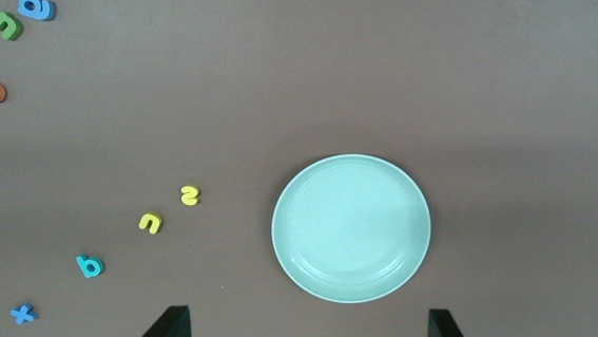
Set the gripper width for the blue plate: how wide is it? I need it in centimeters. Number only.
19.7

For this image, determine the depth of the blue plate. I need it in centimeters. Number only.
52.5

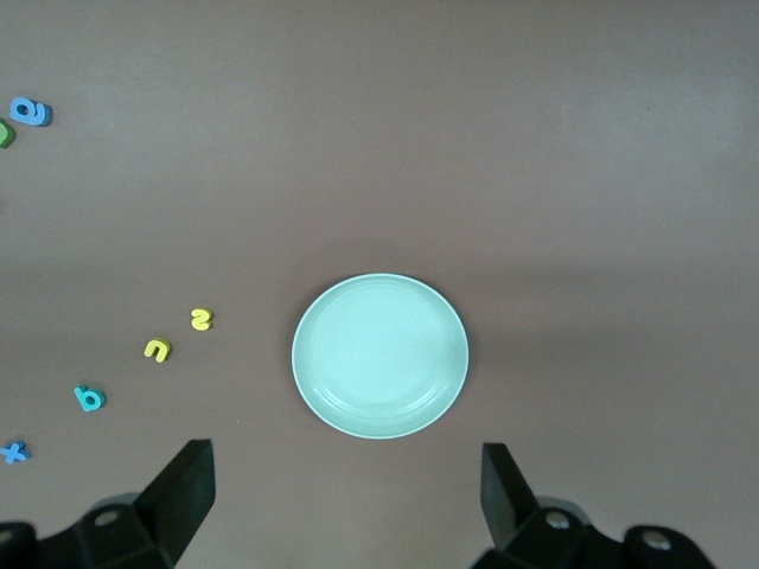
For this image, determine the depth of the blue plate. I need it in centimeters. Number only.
53.2

